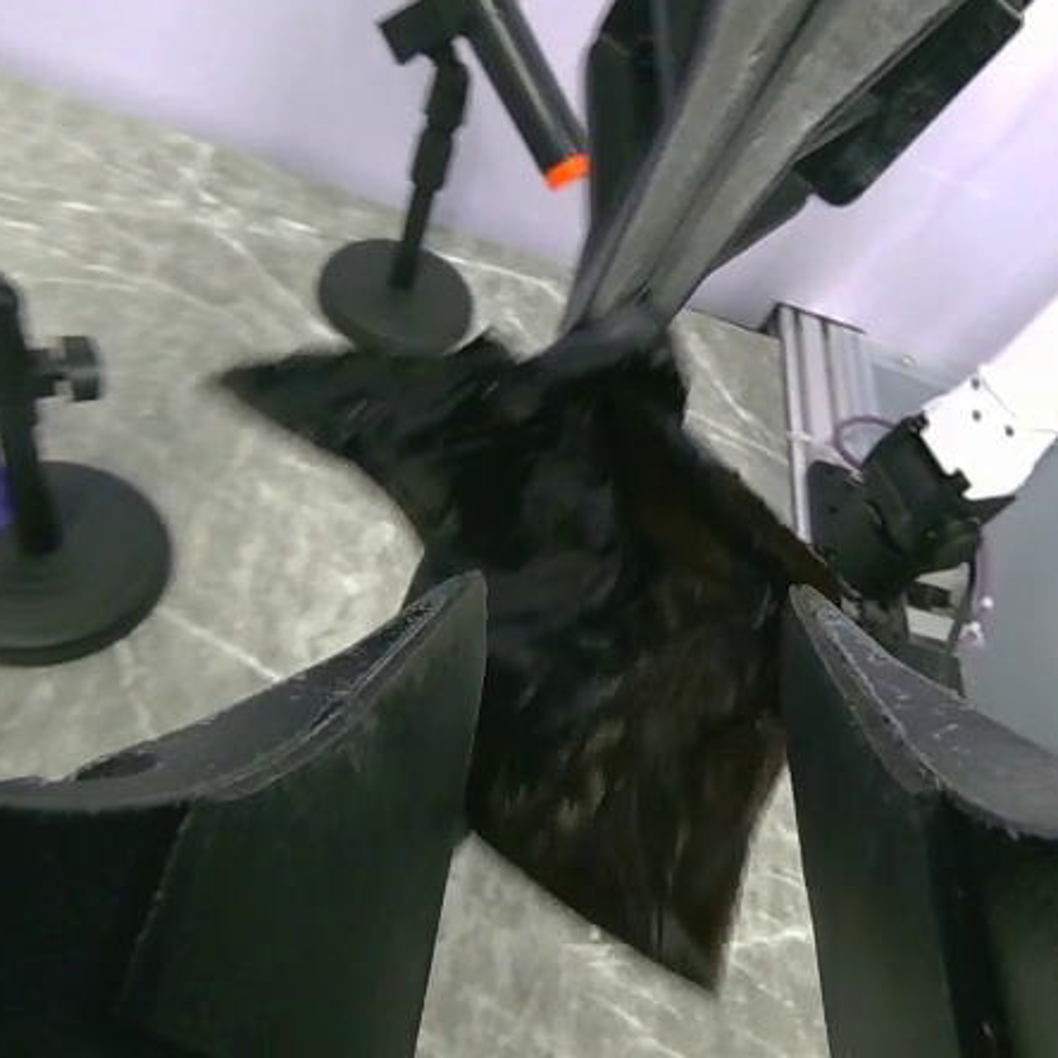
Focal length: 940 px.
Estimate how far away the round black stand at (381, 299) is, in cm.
66.4
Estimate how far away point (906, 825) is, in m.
0.071
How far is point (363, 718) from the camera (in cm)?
9.1
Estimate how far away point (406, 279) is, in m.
0.665
